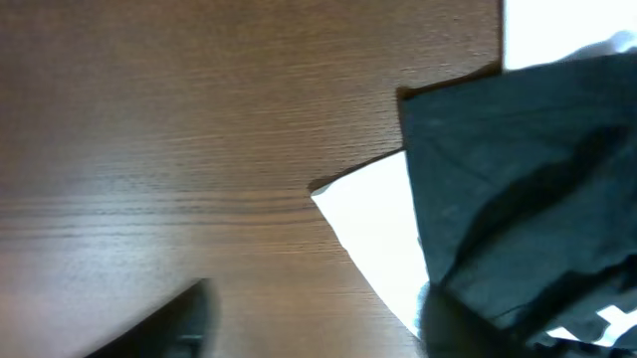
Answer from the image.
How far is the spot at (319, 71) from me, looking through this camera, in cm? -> It's about 17.5cm away.
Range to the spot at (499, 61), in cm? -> That's 16.8cm.
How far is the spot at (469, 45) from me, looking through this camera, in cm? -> Estimated at 16.5cm.
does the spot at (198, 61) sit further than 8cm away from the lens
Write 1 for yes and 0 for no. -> 1
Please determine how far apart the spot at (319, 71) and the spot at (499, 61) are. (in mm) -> My estimate is 94mm.
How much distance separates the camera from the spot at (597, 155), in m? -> 0.170m or so.
